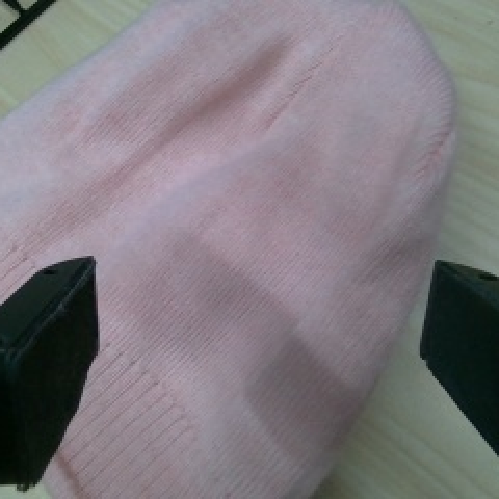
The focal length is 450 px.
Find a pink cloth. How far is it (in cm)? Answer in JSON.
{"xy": [227, 161], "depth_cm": 16.7}
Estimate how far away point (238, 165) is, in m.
0.162
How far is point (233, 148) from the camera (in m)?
0.171
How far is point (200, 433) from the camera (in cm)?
14.4
